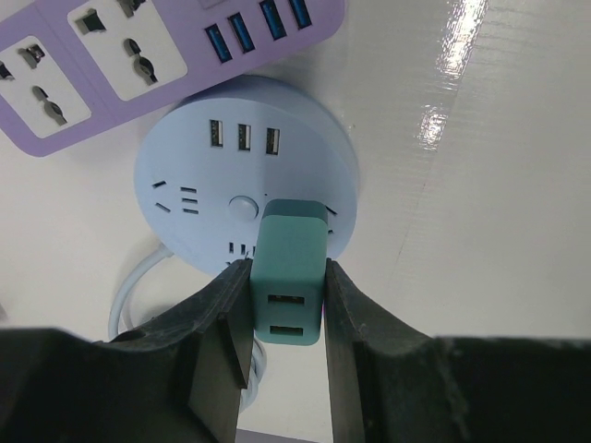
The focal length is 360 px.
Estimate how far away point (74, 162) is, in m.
0.204
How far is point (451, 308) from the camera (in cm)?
24.2
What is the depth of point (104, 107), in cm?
14.8
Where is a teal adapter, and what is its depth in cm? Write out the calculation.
Pixel: (288, 271)
Edge pixels: (252, 269), (324, 274)
Span in pixels = sqrt((324 - 252)**2 + (274 - 269)**2) = 72 px
Actual span ~ 2.5 cm
Distance from the camera = focal length * actual span / span in pixels = 360 * 2.5 / 72 = 12.5 cm
